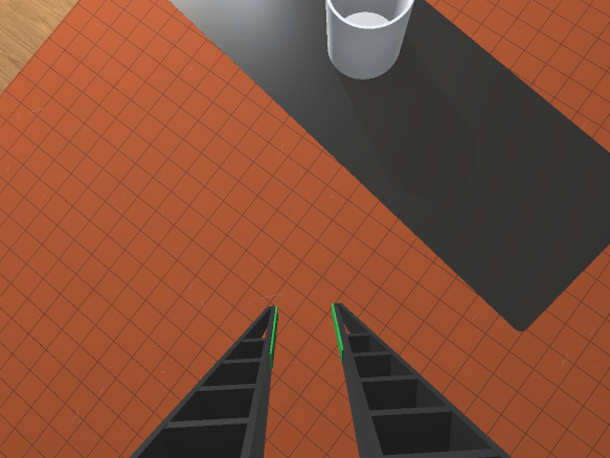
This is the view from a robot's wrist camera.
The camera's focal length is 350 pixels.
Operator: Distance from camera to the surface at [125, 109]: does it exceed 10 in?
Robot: Yes
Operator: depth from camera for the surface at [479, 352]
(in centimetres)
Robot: 38.8 cm
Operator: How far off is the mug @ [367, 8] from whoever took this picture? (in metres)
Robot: 0.434 m
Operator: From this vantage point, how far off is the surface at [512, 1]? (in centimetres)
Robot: 42.9 cm
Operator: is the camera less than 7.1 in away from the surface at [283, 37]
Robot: No
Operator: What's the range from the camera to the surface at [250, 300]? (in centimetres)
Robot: 41.7 cm
